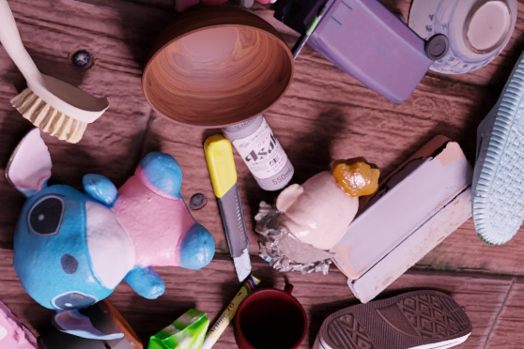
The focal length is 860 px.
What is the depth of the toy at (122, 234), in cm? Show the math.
Edges: (16, 146), (210, 260)
Actual size across the view ≈ 22.6 cm
Size in pixels = √((210 - 16)² + (260 - 146)²) = 225 px
Depth = focal length × actual size / size in pixels = 860 × 22.6 / 225 = 86.4 cm
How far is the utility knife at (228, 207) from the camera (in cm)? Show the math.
Edges: (215, 134), (244, 280)
Actual size across the view ≈ 16.9 cm
Size in pixels = √((244 - 215)² + (280 - 134)²) = 149 px
Depth = focal length × actual size / size in pixels = 860 × 16.9 / 149 = 97.5 cm
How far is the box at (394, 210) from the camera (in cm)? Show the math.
Edges: (341, 271), (469, 163)
Actual size across the view ≈ 21.8 cm
Size in pixels = √((469 - 341)² + (271 - 163)²) = 167 px
Depth = focal length × actual size / size in pixels = 860 × 21.8 / 167 = 112.3 cm
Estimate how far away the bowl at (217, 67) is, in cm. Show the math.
Edges: (143, 69), (293, 69)
Actual size across the view ≈ 14.7 cm
Size in pixels = 293 - 143 = 150 px
Depth = focal length × actual size / size in pixels = 860 × 14.7 / 150 = 84.3 cm
